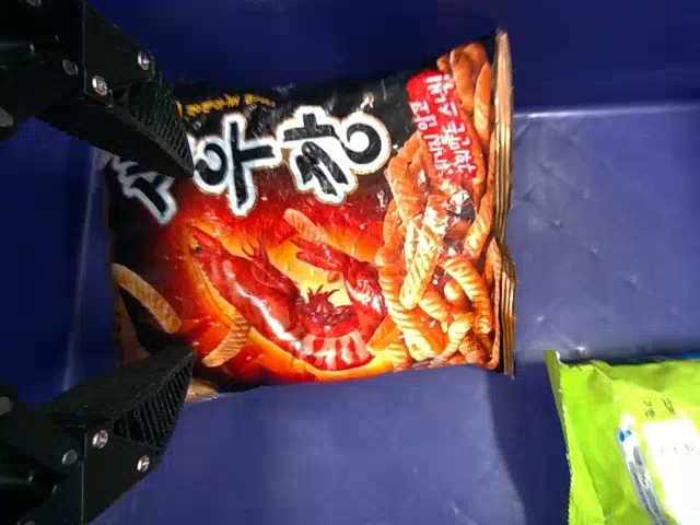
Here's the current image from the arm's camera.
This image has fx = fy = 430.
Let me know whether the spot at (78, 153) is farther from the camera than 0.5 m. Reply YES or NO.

NO

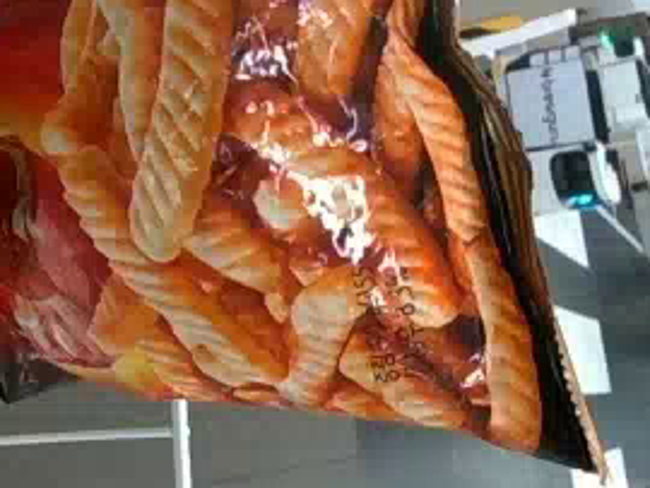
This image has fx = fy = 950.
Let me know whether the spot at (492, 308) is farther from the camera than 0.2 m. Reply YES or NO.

NO

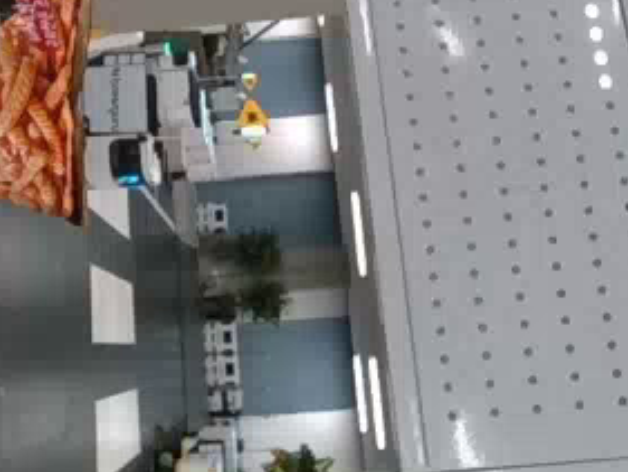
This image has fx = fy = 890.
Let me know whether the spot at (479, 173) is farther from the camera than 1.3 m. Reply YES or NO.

NO

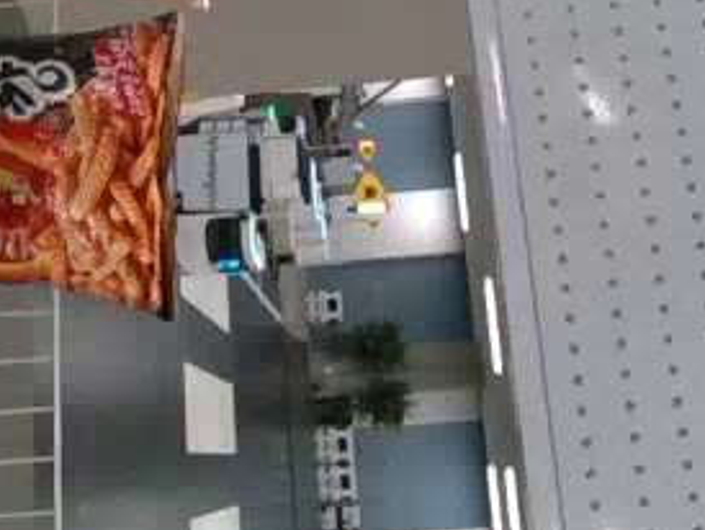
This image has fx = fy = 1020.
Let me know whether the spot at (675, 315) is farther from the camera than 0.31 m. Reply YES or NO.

YES

